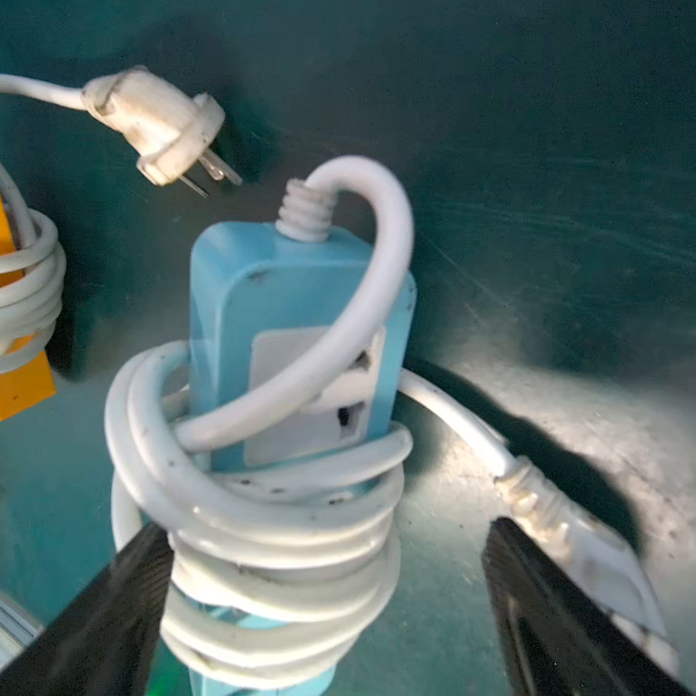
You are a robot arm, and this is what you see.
(1) Tell me how the hand must move, in its own frame, to be at the plug located at <170, 124>. (Unit: centimetres)
Solution: 4.7 cm left, 8.2 cm up and 7.7 cm forward in the hand's frame.
